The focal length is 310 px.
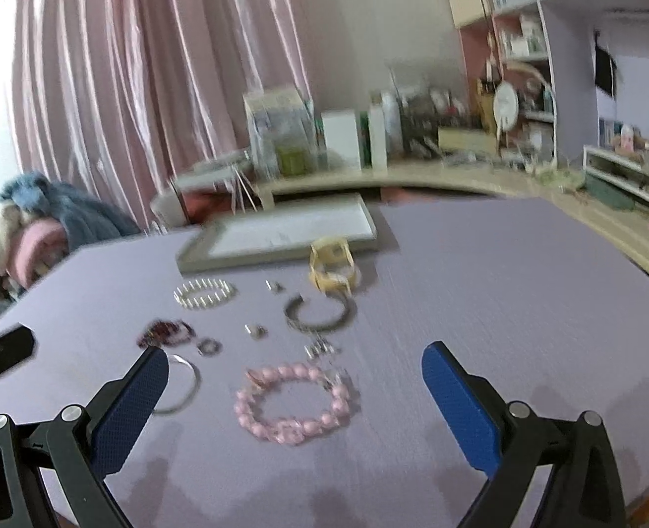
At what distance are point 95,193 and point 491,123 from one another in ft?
5.879

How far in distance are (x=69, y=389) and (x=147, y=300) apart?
0.176 m

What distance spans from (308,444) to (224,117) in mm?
1194

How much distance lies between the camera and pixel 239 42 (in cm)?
97.7

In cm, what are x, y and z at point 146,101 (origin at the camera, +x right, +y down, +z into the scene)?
(-70.2, -65.9, 95.2)

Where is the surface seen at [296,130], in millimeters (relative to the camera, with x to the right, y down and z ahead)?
(-83, -420, 897)

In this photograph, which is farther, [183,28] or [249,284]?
[183,28]

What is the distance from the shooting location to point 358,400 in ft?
0.700

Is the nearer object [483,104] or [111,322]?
[111,322]

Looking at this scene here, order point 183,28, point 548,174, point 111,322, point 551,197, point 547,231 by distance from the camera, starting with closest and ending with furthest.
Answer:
point 111,322, point 547,231, point 551,197, point 548,174, point 183,28

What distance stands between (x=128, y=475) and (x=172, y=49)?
1.408m

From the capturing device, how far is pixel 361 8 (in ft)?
3.051

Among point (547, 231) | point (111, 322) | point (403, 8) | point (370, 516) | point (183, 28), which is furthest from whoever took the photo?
point (403, 8)

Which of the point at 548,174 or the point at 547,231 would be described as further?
the point at 548,174

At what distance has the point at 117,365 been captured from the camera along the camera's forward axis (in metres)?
0.260

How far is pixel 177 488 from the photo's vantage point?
0.150 m

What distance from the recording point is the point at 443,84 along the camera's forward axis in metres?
1.050

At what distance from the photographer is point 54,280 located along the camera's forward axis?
0.482 metres

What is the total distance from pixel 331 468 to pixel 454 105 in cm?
126.5

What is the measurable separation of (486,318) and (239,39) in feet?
4.241

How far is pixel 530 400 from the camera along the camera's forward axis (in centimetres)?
17.9

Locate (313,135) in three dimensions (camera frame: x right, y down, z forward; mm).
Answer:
(-29, -411, 920)

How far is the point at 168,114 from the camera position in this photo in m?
1.034
